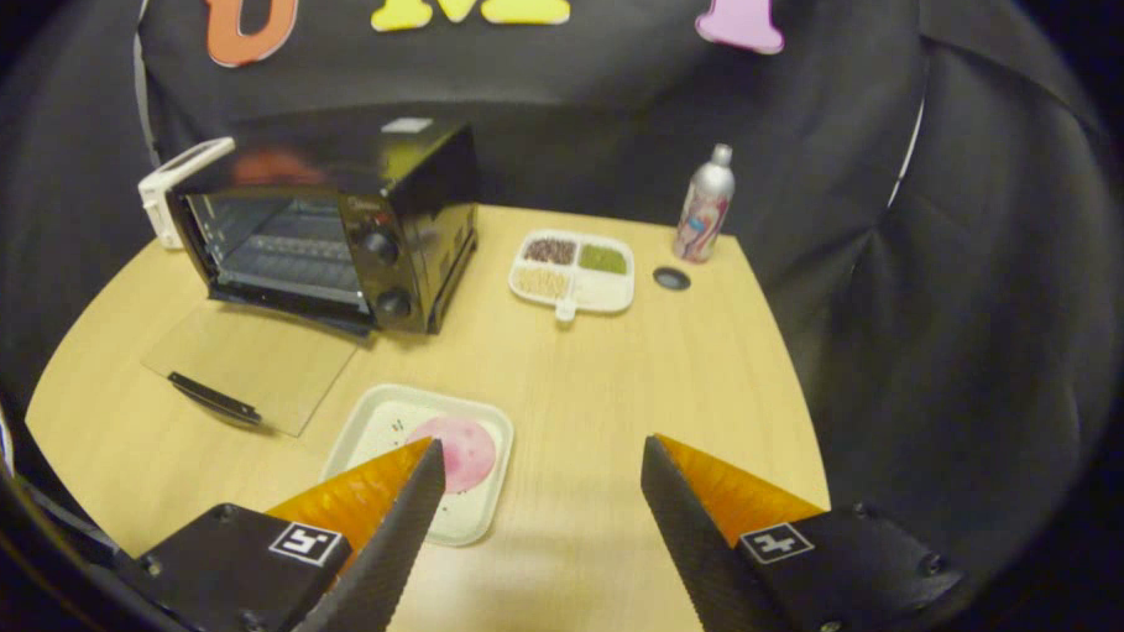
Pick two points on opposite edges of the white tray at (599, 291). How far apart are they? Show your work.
Actual size ≈ 16.0 cm
Opposite edges: (511, 266), (633, 287)
Apparent size = sqrt((633 - 511)^2 + (287 - 266)^2) = 124 px
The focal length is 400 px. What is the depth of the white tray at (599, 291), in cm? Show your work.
Depth = focal length * actual size / apparent size = 400 * 16.0 / 124 = 51.6 cm
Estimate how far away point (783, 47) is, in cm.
44.7
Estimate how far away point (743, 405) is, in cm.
35.9
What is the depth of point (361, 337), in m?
0.387
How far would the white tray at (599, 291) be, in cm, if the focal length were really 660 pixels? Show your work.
Depth = focal length * actual size / apparent size = 660 * 16.0 / 124 = 85.2 cm
